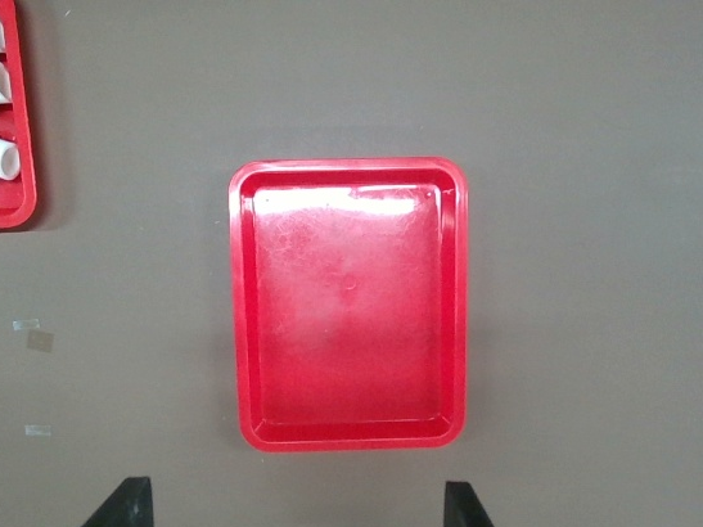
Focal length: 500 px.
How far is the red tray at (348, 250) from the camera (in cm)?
56.9
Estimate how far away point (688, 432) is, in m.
0.62
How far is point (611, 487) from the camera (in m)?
0.62
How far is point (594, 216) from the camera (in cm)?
58.1
